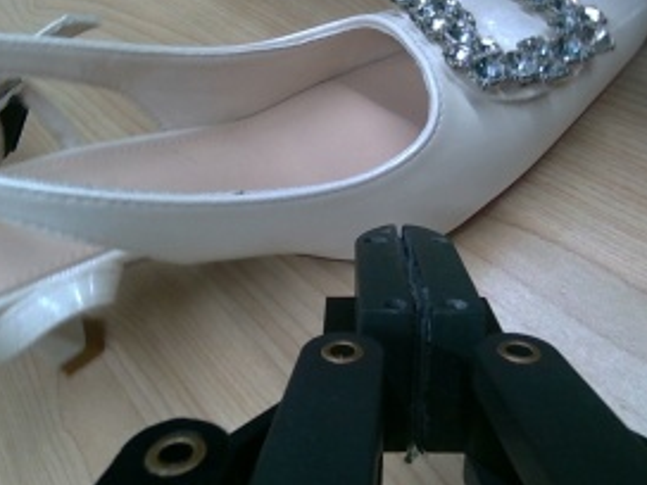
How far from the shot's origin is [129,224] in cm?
12.2

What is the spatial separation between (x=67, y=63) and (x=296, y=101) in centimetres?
6.8

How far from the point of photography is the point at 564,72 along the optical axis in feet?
0.410

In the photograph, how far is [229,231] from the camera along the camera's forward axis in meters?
0.128

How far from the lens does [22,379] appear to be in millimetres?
188

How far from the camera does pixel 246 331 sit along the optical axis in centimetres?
16.1

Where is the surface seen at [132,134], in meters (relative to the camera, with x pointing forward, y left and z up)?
(0.233, 0.084, 0.048)

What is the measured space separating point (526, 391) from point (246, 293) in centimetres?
11.6

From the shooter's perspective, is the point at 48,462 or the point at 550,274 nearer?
the point at 550,274

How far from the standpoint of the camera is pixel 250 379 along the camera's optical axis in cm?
15.2

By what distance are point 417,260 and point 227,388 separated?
0.286ft

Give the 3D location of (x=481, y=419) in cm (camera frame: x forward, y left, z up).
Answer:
(7.2, -2.3, -2.5)

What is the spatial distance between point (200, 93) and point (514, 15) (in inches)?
3.68

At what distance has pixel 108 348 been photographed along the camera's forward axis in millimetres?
179

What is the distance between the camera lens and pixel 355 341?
73 millimetres

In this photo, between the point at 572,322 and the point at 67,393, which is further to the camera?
the point at 67,393

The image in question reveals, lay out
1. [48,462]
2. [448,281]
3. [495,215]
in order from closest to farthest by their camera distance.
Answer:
[448,281], [495,215], [48,462]

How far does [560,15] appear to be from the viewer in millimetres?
125

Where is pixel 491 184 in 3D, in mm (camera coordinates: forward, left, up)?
(138, -46, 16)

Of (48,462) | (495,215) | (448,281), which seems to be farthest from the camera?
(48,462)

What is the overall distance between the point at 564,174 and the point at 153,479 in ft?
0.435

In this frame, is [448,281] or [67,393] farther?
[67,393]

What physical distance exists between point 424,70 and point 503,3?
0.031m
